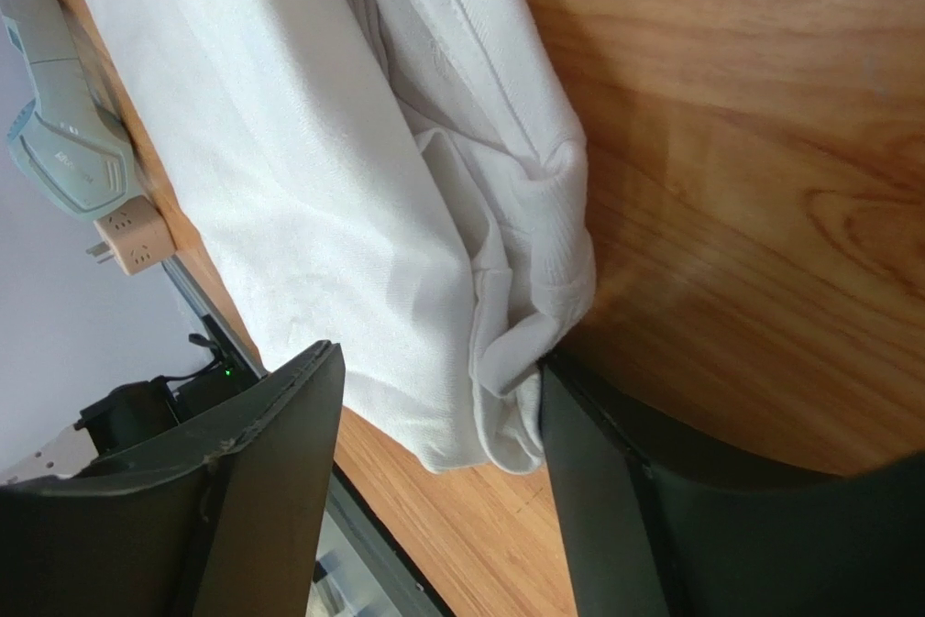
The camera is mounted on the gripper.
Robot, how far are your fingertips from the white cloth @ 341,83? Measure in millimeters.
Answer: 68mm
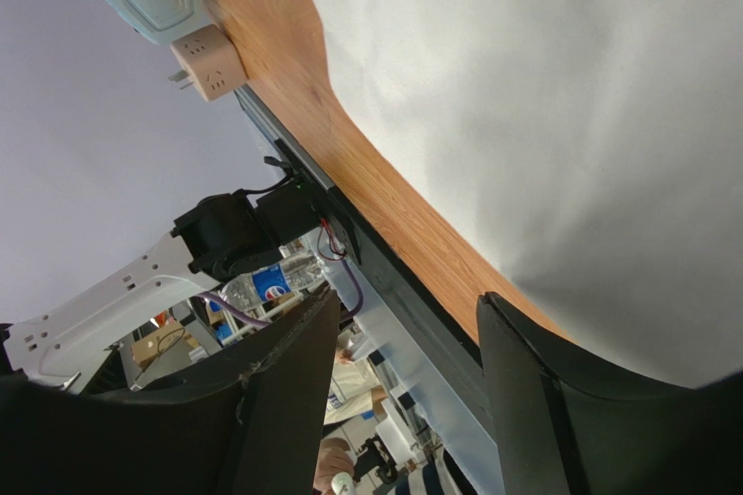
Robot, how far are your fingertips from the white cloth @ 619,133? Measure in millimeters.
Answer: 81mm
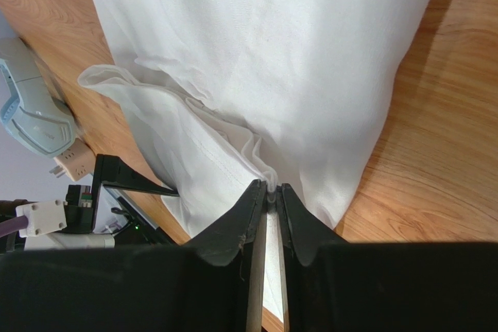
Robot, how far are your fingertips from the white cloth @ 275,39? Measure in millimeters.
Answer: 63mm
